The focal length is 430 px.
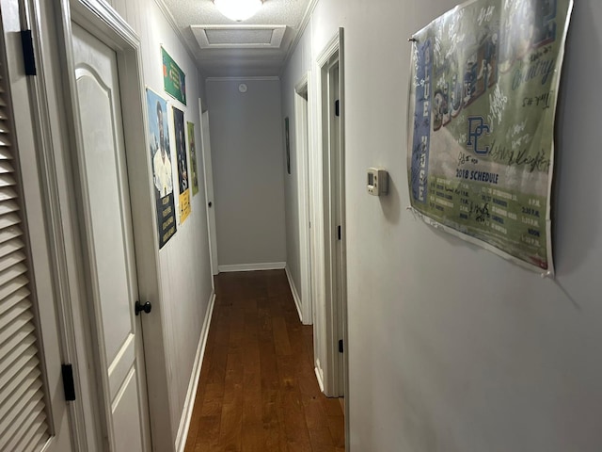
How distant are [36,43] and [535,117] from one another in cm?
101

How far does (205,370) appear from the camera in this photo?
311cm

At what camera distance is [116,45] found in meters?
1.66

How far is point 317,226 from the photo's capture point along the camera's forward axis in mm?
2820

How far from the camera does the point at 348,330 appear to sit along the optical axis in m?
2.03

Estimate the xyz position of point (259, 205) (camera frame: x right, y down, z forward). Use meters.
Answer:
(-0.52, -0.25, 5.37)

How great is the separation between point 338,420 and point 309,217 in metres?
1.43

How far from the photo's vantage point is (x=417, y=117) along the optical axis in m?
1.09

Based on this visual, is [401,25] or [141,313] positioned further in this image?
[141,313]

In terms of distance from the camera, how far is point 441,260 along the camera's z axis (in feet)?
3.35

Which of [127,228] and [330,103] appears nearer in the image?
[127,228]

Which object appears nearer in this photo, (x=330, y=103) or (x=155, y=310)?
(x=155, y=310)

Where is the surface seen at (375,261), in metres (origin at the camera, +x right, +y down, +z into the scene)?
(0.27, 0.13, 1.54)

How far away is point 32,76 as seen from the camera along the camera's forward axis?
0.94 meters

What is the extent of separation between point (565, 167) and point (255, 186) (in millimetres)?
4811

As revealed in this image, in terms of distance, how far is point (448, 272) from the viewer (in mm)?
991

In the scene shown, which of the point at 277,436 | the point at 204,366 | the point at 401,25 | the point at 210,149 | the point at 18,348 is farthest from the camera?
the point at 210,149

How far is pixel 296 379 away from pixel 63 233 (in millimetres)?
2251

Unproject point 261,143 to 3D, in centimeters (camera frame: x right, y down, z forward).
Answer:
(-47, -99, 521)

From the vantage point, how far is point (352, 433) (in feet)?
6.77

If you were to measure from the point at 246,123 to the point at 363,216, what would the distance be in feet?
12.4

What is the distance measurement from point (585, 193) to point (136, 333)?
1.72 meters

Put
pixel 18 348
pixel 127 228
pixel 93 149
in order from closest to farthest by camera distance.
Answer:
1. pixel 18 348
2. pixel 93 149
3. pixel 127 228
